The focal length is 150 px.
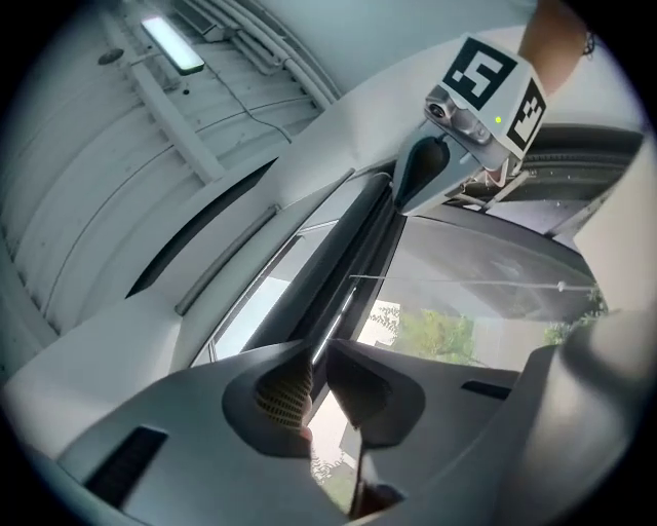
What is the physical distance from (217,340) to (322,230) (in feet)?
2.428

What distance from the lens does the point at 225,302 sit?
0.752 feet

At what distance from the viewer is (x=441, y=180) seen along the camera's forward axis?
124 millimetres

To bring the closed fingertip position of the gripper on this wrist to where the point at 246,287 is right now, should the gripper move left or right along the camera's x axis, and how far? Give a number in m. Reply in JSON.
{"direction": "left", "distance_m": 0.145}

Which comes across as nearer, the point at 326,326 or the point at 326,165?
the point at 326,326

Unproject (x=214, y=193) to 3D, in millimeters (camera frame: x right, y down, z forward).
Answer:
(-658, -396, 745)

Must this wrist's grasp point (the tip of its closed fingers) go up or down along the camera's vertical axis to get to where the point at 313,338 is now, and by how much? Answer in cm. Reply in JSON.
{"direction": "down", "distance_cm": 4.3}

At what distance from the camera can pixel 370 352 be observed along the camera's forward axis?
0.084 meters

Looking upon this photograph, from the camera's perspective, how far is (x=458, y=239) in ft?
1.094

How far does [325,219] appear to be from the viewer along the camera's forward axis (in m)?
0.690

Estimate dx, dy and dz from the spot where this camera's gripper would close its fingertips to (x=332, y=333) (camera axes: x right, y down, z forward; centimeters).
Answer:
(-0.2, 4.2, 8.8)

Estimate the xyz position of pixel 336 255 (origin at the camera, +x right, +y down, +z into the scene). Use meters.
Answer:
(0.014, -0.010, 0.244)

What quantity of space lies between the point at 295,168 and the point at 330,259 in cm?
53.9

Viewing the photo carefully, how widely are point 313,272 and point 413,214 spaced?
6.06 inches

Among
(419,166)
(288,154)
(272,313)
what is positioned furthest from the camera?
(288,154)

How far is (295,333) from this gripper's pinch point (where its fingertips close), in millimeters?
99

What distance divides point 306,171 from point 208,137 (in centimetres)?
102.3

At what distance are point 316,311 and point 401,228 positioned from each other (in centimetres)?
30.2

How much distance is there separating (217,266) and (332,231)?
66.4 centimetres

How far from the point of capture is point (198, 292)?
594 mm

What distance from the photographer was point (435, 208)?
1.135ft

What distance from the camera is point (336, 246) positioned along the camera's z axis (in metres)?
0.254

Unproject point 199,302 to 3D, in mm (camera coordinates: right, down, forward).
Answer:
(-491, 157, 491)

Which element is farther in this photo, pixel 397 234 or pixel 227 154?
pixel 227 154

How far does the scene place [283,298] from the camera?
212 mm

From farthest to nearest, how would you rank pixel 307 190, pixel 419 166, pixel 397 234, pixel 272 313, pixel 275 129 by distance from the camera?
pixel 275 129 → pixel 307 190 → pixel 397 234 → pixel 272 313 → pixel 419 166
